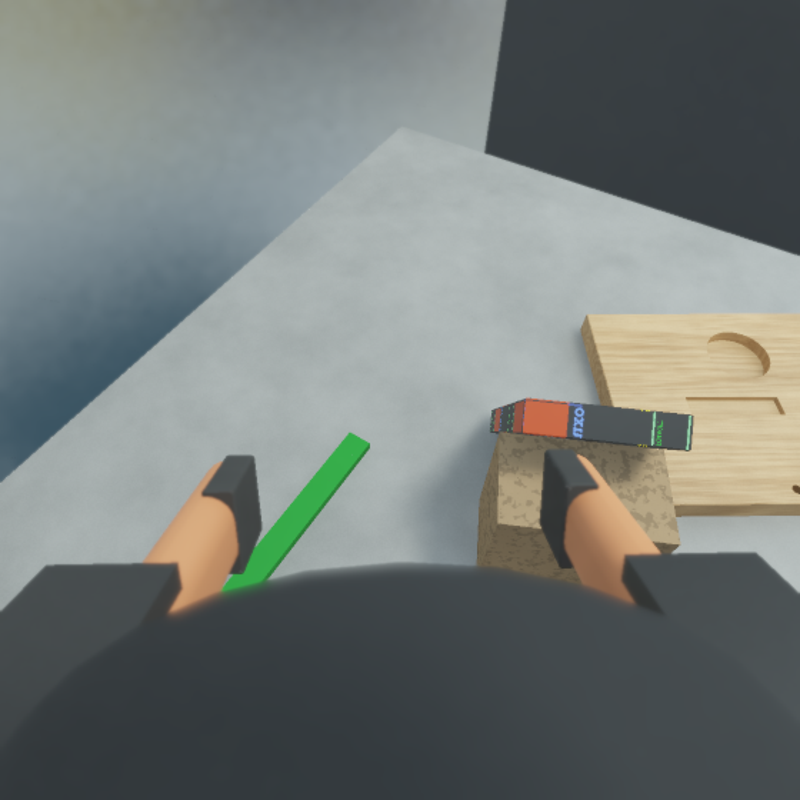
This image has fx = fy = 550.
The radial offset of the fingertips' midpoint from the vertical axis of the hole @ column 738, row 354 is 246 mm.
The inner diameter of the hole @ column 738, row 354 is 35 mm.
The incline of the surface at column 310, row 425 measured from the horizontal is 0°.
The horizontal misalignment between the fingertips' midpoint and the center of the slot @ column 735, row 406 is 213 mm.
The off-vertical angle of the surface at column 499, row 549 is 0°.
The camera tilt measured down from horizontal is 55°.
